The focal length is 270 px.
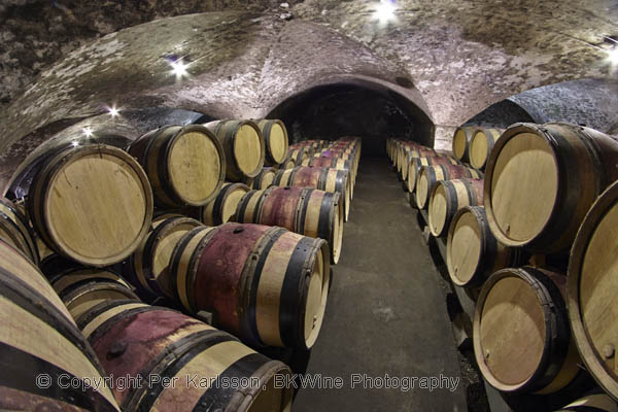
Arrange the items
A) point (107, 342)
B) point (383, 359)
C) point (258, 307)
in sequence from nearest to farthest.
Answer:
1. point (107, 342)
2. point (258, 307)
3. point (383, 359)

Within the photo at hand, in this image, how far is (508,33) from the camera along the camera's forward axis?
4.66m

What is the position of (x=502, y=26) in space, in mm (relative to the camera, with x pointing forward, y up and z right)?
(4469, 3018, 3243)

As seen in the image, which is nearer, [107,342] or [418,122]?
[107,342]

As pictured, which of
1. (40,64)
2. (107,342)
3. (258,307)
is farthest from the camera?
(40,64)

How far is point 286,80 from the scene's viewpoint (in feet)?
24.8

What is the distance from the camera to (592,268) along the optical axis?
40.9 inches

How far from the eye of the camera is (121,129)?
922 cm

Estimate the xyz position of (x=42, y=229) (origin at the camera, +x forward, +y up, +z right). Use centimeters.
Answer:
(147, -13, -147)

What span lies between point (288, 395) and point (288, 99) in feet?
30.5

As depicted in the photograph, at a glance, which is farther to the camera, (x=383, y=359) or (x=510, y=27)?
(x=510, y=27)

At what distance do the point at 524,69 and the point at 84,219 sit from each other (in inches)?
312

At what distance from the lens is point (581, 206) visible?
1.26 m

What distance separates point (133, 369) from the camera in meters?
1.09

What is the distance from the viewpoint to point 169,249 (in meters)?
2.21

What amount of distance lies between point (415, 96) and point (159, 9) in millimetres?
6444

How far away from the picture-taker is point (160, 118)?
9.72 metres

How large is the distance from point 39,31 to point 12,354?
356cm

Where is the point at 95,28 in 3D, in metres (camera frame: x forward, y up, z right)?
(2.87, 1.92, -2.31)

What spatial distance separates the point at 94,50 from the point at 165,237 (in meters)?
2.94

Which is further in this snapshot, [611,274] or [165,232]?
[165,232]

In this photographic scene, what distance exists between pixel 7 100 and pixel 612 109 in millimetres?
12982

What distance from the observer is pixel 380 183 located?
720cm
